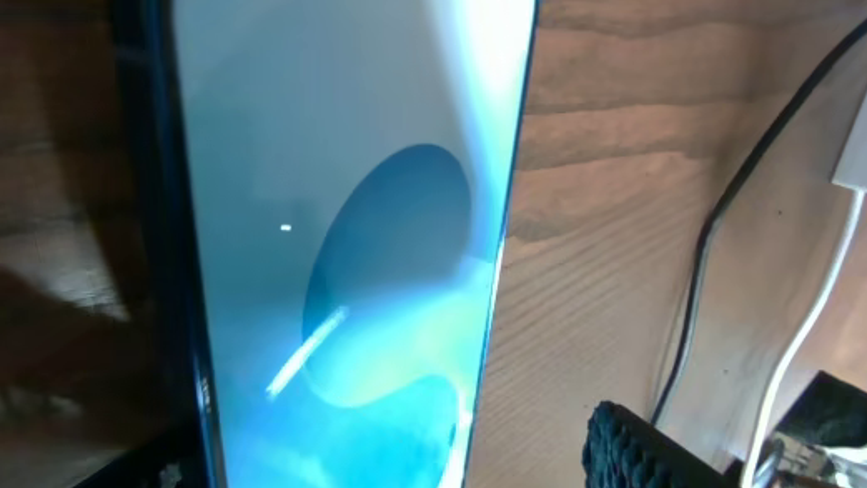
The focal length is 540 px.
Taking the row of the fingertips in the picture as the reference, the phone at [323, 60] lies above it.
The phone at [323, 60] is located 6 cm from the end effector's fingertips.
